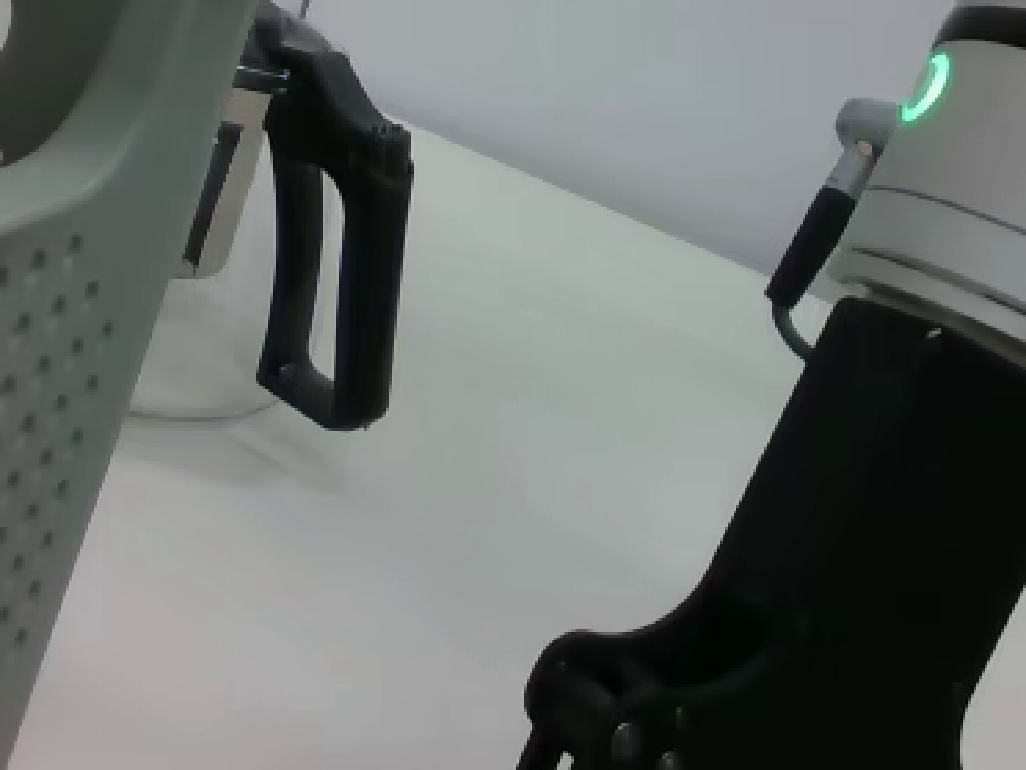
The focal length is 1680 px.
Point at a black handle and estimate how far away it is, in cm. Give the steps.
Location: (324, 125)
Endpoints: (330, 429), (342, 56)
Span in the image = sqrt((342 - 330)**2 + (429 - 56)**2) = 373 px
Physical span ~ 10.9 cm
Depth = focal length * physical span / span in the image = 1680 * 10.9 / 373 = 49.1 cm
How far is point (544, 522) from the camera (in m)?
0.533
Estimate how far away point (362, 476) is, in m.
0.522
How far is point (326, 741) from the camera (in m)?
0.395
